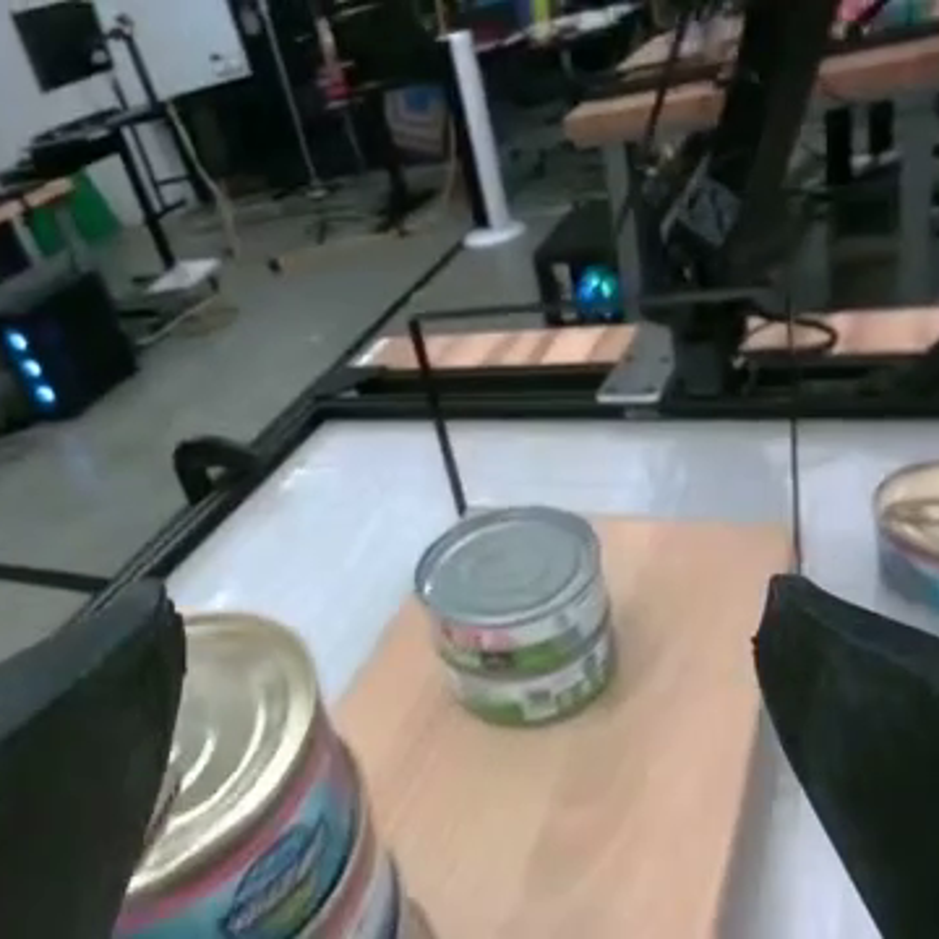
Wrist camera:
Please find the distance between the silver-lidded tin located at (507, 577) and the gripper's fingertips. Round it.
About 28 centimetres.
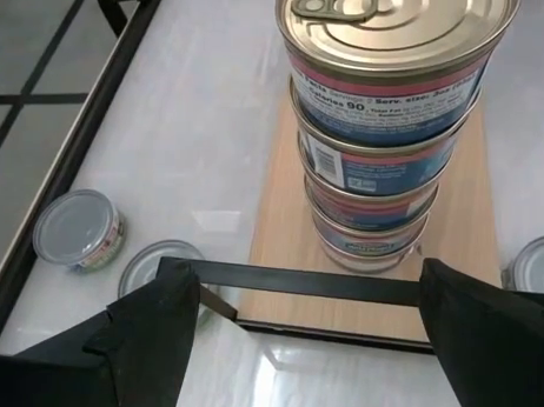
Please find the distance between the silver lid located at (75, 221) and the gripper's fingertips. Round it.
About 37 centimetres.
